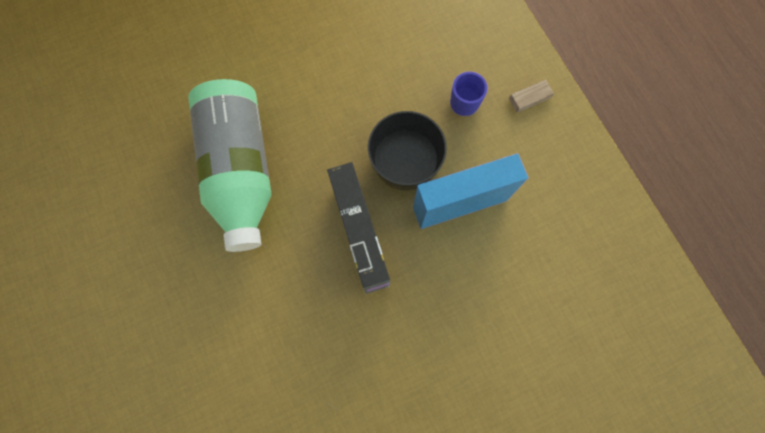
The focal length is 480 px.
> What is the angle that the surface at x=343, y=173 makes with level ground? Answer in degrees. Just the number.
0
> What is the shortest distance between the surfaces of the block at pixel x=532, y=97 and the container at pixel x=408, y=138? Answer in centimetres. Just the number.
8.7
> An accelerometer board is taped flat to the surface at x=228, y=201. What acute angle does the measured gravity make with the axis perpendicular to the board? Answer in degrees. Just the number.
31
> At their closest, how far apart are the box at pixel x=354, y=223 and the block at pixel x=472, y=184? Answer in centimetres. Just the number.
4.4
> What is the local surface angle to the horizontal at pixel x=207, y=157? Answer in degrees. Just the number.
27
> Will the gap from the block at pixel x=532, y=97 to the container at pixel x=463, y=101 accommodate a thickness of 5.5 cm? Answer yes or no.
no
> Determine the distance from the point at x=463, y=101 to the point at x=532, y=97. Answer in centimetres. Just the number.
7.6
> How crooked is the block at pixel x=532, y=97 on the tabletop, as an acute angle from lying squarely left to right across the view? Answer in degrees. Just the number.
25
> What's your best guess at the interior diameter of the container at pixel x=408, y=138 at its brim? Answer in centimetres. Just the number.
6.8
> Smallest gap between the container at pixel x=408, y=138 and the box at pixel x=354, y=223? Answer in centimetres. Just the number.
1.7
